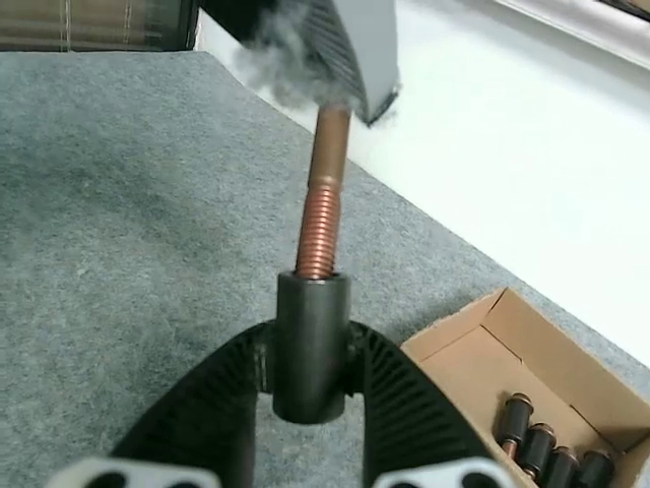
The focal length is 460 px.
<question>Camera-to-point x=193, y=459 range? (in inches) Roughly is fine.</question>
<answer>3</answer>
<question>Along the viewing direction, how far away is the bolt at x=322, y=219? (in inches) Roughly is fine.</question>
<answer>5</answer>
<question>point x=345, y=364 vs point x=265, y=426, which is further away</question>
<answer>point x=265, y=426</answer>
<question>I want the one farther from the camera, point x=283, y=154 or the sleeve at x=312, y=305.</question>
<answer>point x=283, y=154</answer>
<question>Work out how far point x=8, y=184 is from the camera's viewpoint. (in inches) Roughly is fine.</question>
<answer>16</answer>
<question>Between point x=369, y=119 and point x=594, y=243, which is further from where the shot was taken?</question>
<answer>point x=594, y=243</answer>
